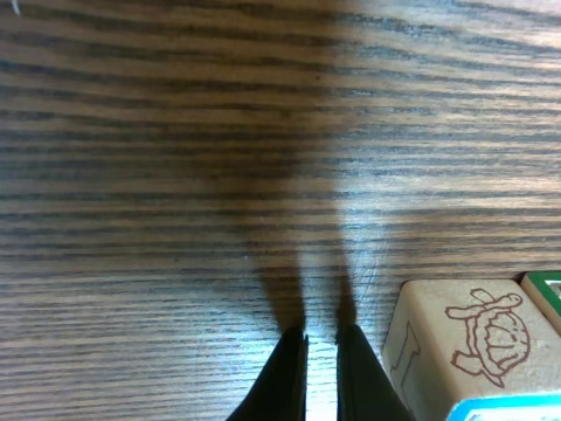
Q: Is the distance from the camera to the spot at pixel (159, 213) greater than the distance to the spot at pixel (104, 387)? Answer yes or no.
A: No
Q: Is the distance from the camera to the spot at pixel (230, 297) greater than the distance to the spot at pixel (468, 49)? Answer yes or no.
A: Yes
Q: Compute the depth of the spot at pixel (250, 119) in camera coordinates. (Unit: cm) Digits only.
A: 6.6
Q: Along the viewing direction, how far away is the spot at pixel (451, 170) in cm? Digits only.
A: 7.2
